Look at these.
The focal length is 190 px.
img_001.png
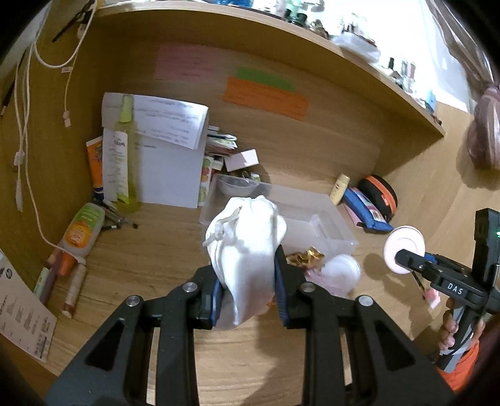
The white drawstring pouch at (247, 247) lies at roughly 9 cm from the camera.
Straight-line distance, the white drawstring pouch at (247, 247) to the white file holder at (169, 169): 30 cm.
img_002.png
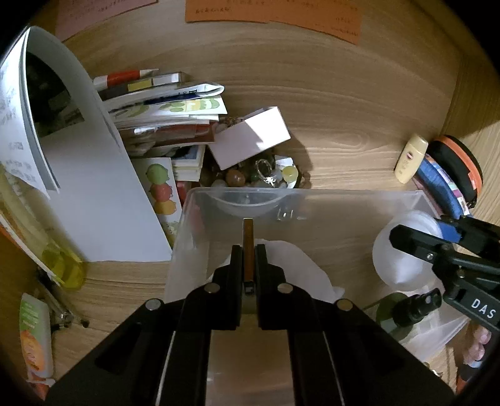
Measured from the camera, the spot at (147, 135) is 11 cm away.
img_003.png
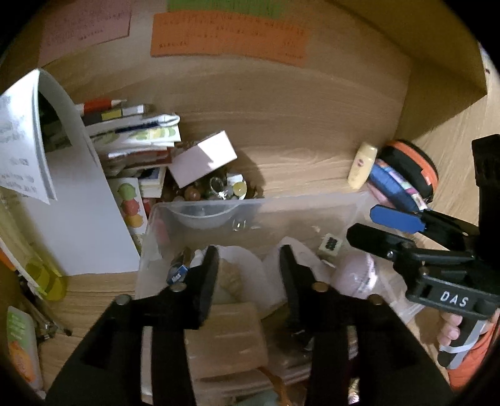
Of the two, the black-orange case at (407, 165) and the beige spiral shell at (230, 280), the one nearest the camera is the beige spiral shell.
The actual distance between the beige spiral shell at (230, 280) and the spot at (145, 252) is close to 7 cm.
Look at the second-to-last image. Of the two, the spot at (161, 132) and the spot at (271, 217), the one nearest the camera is the spot at (161, 132).
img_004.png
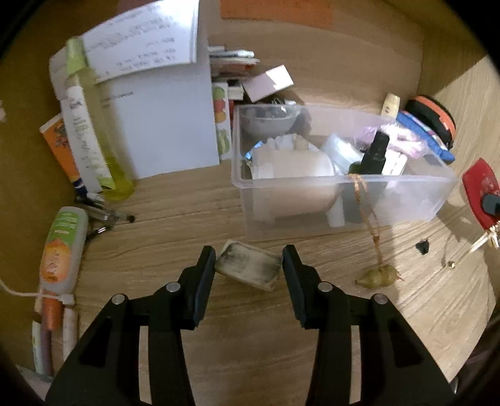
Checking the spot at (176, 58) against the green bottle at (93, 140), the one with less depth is the spot at (176, 58).
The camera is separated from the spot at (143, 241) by 17 cm.
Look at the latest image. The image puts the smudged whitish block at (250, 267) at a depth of 11 cm.
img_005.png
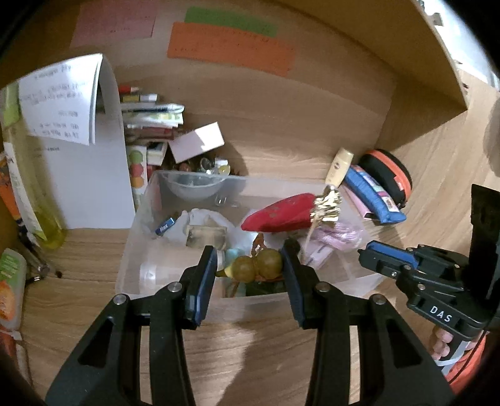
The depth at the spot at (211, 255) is 11 cm.
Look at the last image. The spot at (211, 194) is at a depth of 26 cm.
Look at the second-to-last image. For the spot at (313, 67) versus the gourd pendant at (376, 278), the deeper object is the spot at (313, 67).
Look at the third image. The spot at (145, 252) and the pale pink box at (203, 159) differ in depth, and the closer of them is the spot at (145, 252).
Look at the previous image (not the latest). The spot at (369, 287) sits 13 cm from the camera.
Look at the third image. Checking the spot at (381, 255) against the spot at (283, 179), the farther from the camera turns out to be the spot at (283, 179).
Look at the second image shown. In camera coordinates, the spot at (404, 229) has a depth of 11 cm.
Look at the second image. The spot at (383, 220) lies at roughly 18 cm from the camera.
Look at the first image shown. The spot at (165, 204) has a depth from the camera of 37 cm.
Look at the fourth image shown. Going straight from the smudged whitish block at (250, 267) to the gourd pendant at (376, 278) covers 11 cm.
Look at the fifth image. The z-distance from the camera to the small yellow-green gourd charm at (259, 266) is 11 cm.
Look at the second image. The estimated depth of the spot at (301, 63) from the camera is 18 cm.
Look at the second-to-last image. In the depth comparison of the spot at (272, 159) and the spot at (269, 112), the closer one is the spot at (272, 159).
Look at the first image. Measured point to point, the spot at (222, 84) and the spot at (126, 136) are 24 cm apart.
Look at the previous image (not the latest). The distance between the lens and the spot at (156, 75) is 16 cm.
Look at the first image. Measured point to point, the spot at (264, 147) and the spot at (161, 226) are 31 cm apart.
